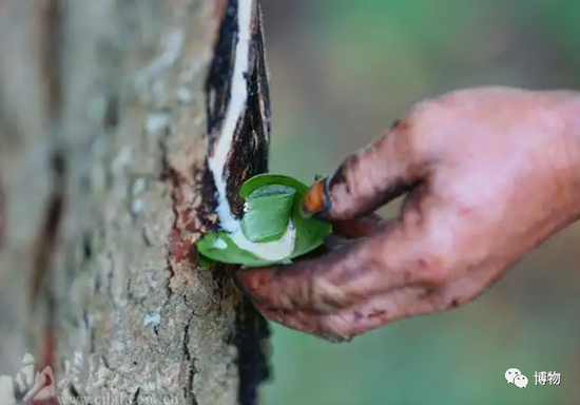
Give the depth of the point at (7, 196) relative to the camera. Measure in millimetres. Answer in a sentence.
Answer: From the viewpoint of this photo, the point at (7, 196) is 485 millimeters away.
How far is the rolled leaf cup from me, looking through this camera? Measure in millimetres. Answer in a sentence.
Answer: Relative to the camera, the rolled leaf cup sits at a depth of 549 millimeters.
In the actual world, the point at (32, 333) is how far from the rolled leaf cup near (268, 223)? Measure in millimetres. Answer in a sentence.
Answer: The direct distance between the point at (32, 333) and the rolled leaf cup near (268, 223) works out to 127 millimeters.
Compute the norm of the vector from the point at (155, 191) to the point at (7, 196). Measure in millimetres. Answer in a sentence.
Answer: A straight line from the point at (155, 191) to the point at (7, 196) would be 70 millimeters long.
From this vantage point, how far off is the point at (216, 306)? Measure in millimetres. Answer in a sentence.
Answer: In camera coordinates, the point at (216, 306) has a depth of 576 millimeters.
